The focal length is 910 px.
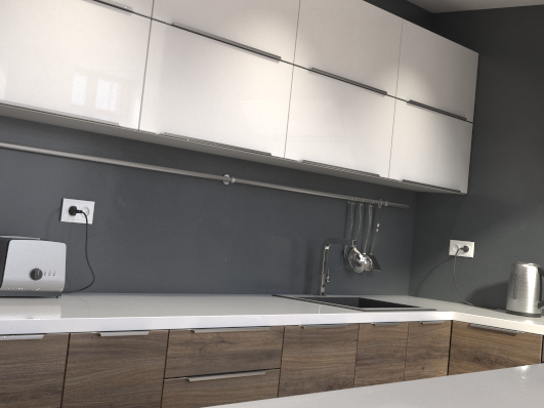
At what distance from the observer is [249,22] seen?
3.56 m

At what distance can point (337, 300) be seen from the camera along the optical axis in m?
4.47

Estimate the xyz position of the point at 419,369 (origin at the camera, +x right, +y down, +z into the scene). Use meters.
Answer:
(0.67, 0.75, 4.19)

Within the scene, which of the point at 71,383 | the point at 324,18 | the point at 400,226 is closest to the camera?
the point at 71,383

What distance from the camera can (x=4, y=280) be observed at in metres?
2.93

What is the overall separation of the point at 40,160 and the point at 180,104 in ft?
1.77

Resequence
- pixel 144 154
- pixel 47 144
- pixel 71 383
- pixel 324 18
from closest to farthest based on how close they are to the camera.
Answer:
pixel 71 383, pixel 47 144, pixel 144 154, pixel 324 18

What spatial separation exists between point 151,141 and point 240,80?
0.43 m

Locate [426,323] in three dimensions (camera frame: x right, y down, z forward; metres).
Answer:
(0.70, 0.54, 4.19)

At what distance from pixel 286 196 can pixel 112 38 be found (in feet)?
5.02

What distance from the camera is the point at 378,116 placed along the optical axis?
170 inches

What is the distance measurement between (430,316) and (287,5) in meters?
1.58

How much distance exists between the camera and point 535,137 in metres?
4.84

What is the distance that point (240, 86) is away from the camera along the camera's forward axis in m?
3.54

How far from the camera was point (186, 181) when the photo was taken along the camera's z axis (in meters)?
3.80

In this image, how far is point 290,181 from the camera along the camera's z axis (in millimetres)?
4342

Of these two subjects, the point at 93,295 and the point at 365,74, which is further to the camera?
the point at 365,74

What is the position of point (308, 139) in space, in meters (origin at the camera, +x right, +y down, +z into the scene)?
(0.16, -0.28, 3.91)

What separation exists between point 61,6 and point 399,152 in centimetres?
212

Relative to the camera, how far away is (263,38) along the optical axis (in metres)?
3.63

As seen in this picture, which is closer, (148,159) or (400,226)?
(148,159)

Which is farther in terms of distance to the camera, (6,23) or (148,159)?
(148,159)
